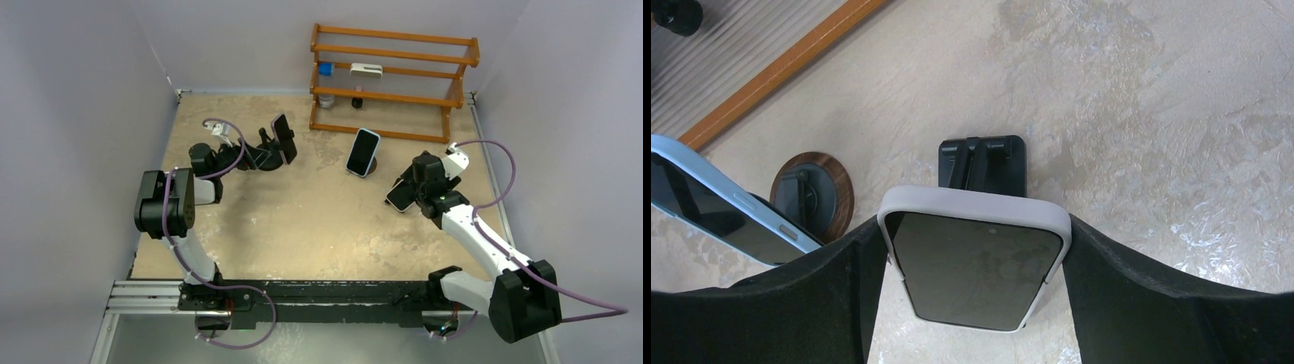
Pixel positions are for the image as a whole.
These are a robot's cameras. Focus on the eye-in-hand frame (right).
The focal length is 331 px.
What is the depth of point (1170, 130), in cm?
22.8
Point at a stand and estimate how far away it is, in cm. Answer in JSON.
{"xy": [983, 161], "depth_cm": 23.0}
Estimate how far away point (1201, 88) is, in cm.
22.4
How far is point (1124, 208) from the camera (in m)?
0.233
